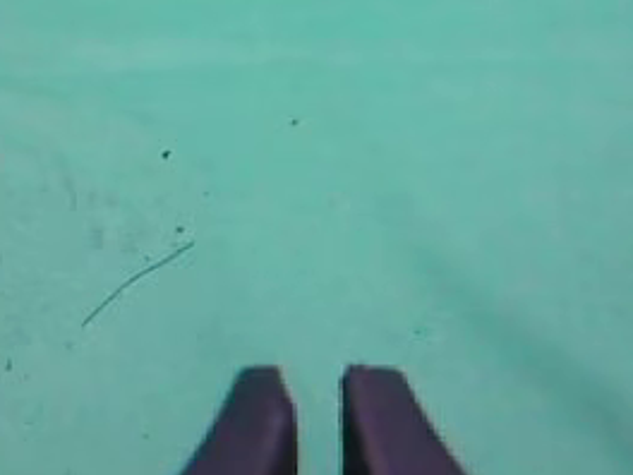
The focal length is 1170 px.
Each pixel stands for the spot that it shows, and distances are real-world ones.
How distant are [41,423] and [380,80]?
6.01 inches

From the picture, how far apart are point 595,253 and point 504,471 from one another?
7.3 centimetres

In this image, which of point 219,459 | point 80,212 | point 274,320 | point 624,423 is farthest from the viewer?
point 80,212

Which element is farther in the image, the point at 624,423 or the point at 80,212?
the point at 80,212

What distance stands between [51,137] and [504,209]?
13.9 centimetres

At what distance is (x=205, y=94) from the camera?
370 millimetres

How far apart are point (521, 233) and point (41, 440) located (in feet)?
0.437

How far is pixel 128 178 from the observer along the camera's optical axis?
1.126 ft

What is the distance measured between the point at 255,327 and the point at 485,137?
9.6cm

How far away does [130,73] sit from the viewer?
38.1cm

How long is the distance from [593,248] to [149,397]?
0.396 feet

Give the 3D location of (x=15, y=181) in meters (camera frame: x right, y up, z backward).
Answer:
(-0.088, 0.017, -0.346)

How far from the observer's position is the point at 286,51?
0.385m

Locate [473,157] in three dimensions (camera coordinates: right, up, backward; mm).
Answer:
(46, 23, -341)

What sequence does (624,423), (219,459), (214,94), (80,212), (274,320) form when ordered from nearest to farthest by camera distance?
(219,459)
(624,423)
(274,320)
(80,212)
(214,94)

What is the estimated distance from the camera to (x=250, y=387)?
0.369ft

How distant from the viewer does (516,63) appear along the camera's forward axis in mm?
373

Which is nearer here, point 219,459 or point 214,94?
point 219,459

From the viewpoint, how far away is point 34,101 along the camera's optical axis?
374mm

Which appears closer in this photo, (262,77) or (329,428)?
(329,428)

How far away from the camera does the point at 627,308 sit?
0.975ft

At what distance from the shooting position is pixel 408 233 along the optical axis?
32.0 centimetres

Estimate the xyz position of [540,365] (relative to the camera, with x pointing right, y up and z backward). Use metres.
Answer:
(0.053, -0.030, -0.286)
